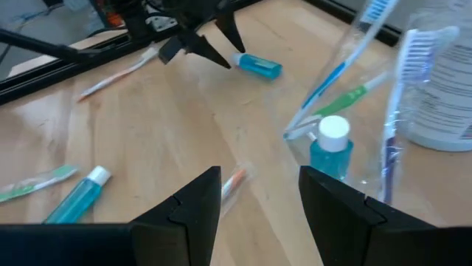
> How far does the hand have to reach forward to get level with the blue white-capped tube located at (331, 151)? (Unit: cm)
7.8
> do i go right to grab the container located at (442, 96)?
Yes.
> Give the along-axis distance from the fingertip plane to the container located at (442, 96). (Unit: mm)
112
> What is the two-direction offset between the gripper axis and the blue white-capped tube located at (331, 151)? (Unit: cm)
6.5 right / 2.3 down
